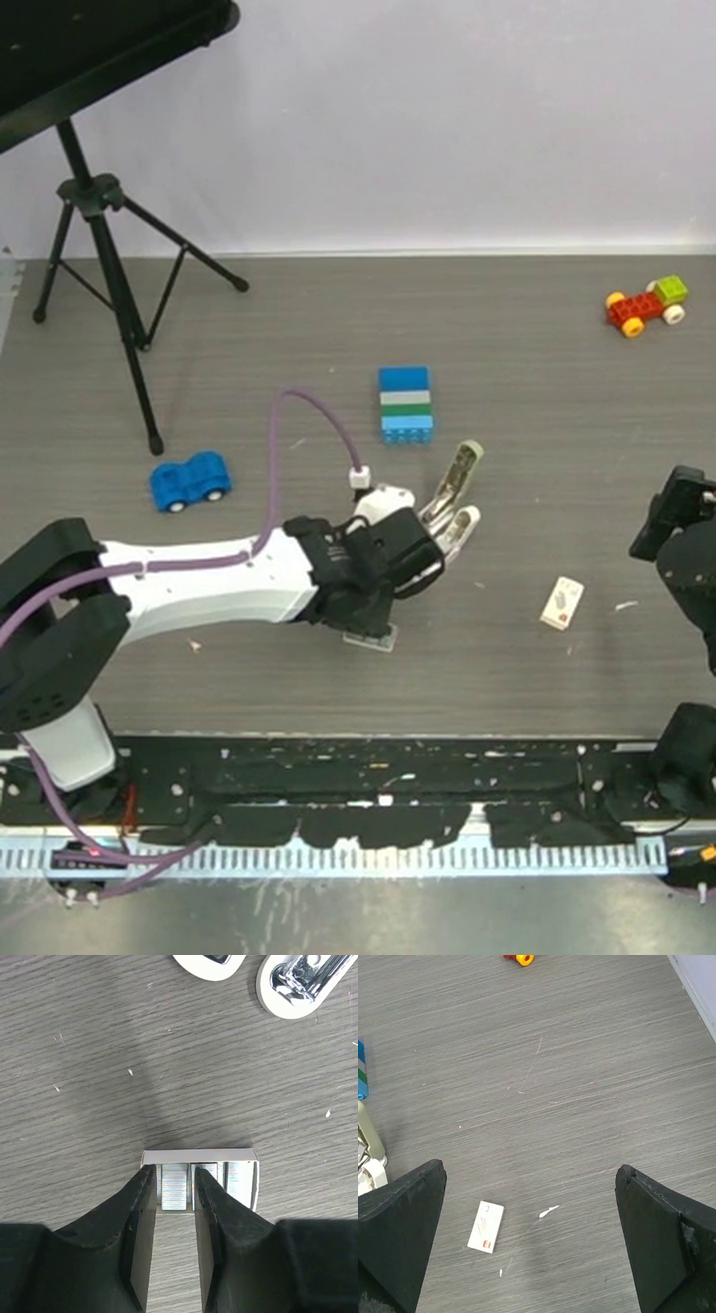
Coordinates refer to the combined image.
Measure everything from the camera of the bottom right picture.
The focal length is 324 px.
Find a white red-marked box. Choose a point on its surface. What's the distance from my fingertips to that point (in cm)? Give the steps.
Where the fingertips would meet: at (528, 1171), depth ≈ 14.9 cm
White red-marked box: at (486, 1227), depth ≈ 37.5 cm
Forward = object depth − fingertip depth = 37.5 − 14.9 = 22.6 cm
Right of the fingertips ≈ -5.3 cm
Down from the fingertips ≈ 9.1 cm
Straight-line distance = √(forward² + right² + down²) = √(22.6² + (-5.3)² + 9.1²) = 24.9 cm
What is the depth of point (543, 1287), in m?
0.36
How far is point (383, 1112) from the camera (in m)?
0.46
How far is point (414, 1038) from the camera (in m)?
0.50
